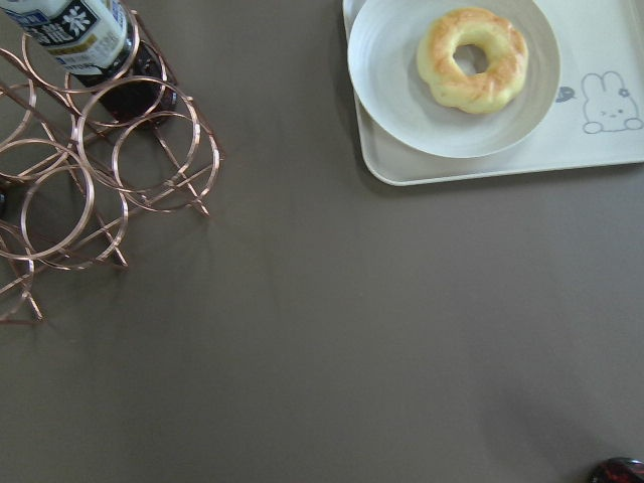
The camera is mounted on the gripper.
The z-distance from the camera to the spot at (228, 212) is 43.9 centimeters.
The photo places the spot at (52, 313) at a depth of 42.4 centimeters.
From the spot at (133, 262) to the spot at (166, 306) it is 5.2 centimeters.
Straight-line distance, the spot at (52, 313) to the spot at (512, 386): 41.6 centimeters.
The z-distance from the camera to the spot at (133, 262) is 43.2 centimeters.
